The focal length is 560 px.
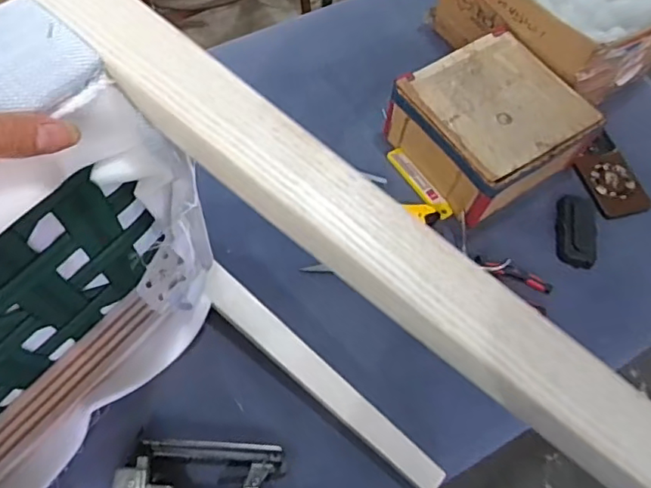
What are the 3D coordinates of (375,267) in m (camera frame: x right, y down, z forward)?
(0.022, 0.010, 0.262)

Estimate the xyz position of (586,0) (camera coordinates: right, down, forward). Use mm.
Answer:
(388, -365, 831)

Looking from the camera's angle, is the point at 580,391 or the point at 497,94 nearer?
the point at 580,391

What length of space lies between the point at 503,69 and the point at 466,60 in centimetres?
5.8

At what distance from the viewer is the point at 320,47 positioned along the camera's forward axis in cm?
96.7

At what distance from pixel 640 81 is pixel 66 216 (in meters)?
0.98

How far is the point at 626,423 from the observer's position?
25.6cm

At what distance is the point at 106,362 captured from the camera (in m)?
0.72

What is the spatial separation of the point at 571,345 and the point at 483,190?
531mm

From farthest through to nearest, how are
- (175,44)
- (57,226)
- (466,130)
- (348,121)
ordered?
(348,121) > (466,130) > (57,226) > (175,44)

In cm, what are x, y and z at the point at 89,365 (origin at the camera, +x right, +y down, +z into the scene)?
(-29.9, 15.2, 71.1)

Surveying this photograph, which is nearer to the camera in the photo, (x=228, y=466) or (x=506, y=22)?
(x=228, y=466)

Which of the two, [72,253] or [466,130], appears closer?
[72,253]

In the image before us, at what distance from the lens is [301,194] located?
10.55 inches

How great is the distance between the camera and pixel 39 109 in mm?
275

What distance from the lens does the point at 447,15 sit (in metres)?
0.96

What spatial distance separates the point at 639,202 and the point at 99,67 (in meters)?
0.85

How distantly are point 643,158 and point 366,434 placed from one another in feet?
2.56

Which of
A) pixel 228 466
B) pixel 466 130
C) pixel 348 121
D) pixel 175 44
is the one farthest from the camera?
pixel 348 121

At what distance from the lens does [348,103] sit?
0.93m

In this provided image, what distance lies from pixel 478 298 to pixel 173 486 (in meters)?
0.55

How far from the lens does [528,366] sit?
25.7 centimetres

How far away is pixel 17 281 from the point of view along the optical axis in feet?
1.59
